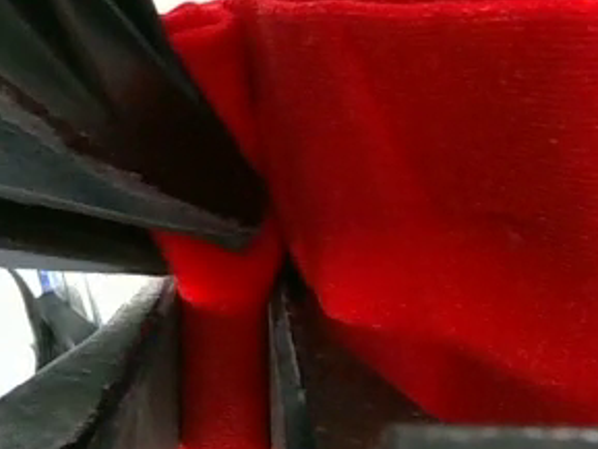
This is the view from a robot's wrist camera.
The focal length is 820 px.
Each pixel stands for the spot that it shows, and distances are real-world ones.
[request] What is the direct line distance between the spot at x=470, y=118 and the spot at x=116, y=228?
[reply] about 0.055 meters
[request] What distance separates the spot at x=288, y=348 from the spot at x=85, y=443?
[reply] about 0.037 meters
[request] Which one is more in the foreground, the spot at x=236, y=127 or the spot at x=141, y=199?
[reply] the spot at x=141, y=199
[request] How far away does the spot at x=301, y=104 sit from the point where this was shot?
[reply] about 0.114 meters
[request] Checking: how far is the spot at x=141, y=199 from the spot at x=301, y=104?
[reply] about 0.027 meters
[request] How far does the camera sit from the spot at x=85, y=443?
[reply] about 0.077 meters
[request] What's the z-distance of the spot at x=470, y=118 from the camera?
[reply] about 0.091 meters
[request] What's the camera's distance to the spot at x=288, y=348?
[reply] about 0.109 meters
